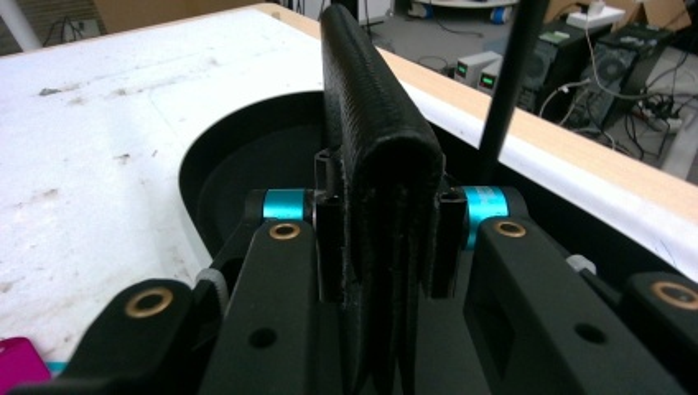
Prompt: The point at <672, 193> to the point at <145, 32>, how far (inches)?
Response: They're about 23.7 inches apart.

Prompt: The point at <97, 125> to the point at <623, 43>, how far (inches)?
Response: They're about 63.4 inches apart.

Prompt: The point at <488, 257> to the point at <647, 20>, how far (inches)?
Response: They're about 98.3 inches apart.

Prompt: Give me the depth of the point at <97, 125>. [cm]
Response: Roughly 30.3 centimeters from the viewpoint.

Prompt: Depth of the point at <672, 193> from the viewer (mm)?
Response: Maybe 246 millimeters.

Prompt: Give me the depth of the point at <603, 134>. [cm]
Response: Around 138.8 centimeters.

